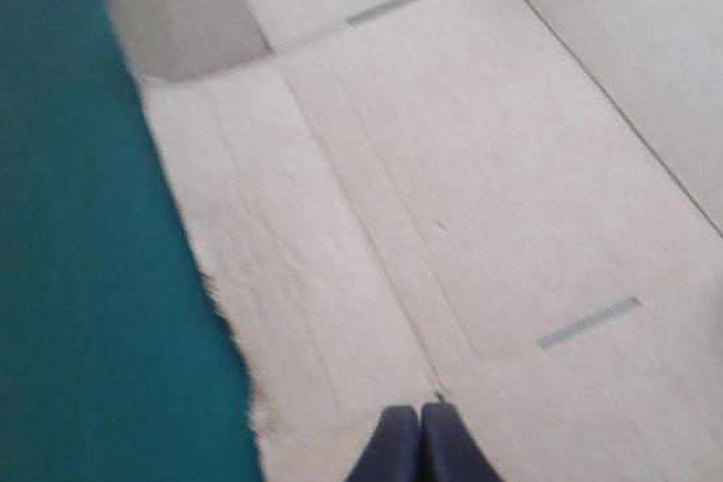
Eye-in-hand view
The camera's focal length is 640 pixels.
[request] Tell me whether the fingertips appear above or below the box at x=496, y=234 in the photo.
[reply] below
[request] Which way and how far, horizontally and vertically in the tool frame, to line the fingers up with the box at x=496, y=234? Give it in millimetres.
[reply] 50 millimetres right and 36 millimetres down
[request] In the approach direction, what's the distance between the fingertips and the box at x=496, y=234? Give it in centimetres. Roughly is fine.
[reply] 26 centimetres
